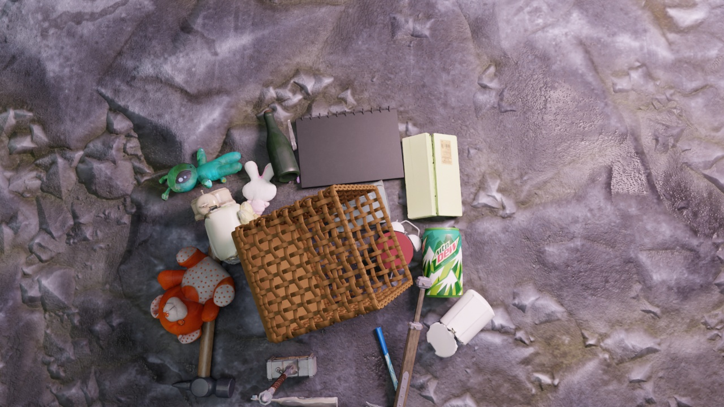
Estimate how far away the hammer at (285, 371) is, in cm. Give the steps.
Edge pixels: (252, 398), (316, 358)
Actual size across the view ~ 14.0 cm
Size in the image = sqrt((316 - 252)**2 + (398 - 358)**2) = 75 px
Focal length ~ 520 px
Depth = focal length * actual size / size in the image = 520 * 14.0 / 75 = 97.1 cm
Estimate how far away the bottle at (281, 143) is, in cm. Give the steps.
Edge pixels: (266, 110), (290, 181)
Actual size across the view ~ 16.7 cm
Size in the image = sqrt((290 - 266)**2 + (181 - 110)**2) = 75 px
Depth = focal length * actual size / size in the image = 520 * 16.7 / 75 = 115.8 cm
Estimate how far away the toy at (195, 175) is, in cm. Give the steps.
Edge pixels: (159, 180), (240, 157)
Actual size across the view ~ 18.8 cm
Size in the image = sqrt((240 - 159)**2 + (180 - 157)**2) = 84 px
Depth = focal length * actual size / size in the image = 520 * 18.8 / 84 = 116.4 cm
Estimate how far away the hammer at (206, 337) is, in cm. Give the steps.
Edge pixels: (207, 254), (204, 396)
Actual size across the view ~ 30.8 cm
Size in the image = sqrt((207 - 204)**2 + (396 - 254)**2) = 142 px
Depth = focal length * actual size / size in the image = 520 * 30.8 / 142 = 112.8 cm
